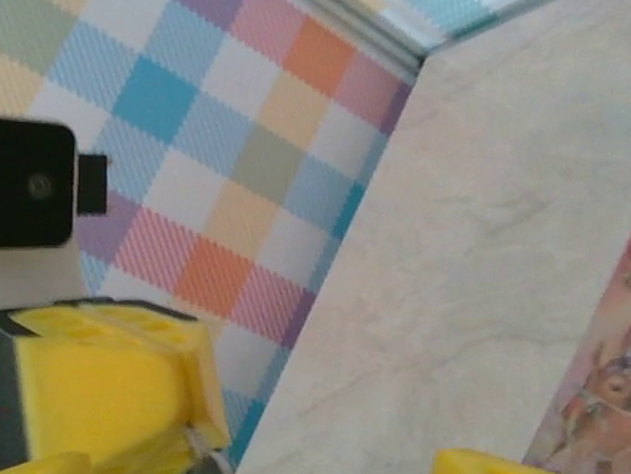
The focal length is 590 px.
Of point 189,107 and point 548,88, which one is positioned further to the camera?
point 189,107

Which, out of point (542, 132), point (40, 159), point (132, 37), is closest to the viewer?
point (40, 159)

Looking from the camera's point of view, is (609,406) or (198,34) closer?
(609,406)

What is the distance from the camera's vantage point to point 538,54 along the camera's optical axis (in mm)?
612

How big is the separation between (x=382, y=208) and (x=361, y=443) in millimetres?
295

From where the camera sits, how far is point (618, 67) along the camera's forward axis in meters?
0.507

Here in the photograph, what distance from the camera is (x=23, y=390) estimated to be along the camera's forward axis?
0.390ft

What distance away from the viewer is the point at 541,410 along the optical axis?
1.333 feet

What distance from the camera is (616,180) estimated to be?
450 millimetres

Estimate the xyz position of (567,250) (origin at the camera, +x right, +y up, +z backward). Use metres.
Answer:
(0.186, -0.011, -0.455)

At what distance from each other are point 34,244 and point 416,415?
15.67 inches

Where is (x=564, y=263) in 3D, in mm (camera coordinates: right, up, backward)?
(183, -20, -452)

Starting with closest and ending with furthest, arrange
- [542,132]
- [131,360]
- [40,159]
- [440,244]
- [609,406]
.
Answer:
[131,360]
[40,159]
[609,406]
[542,132]
[440,244]

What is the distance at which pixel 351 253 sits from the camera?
74.5 centimetres

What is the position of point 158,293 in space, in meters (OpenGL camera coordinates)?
(-0.208, -0.075, -0.753)

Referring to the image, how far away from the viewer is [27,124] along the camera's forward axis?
17.1cm

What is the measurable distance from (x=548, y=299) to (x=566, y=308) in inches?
0.71

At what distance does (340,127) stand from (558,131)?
384 millimetres

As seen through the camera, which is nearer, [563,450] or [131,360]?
[131,360]

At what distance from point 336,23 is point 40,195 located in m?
0.744

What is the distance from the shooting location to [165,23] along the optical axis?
755 mm

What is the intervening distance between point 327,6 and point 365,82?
121mm

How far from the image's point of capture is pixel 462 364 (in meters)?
0.489
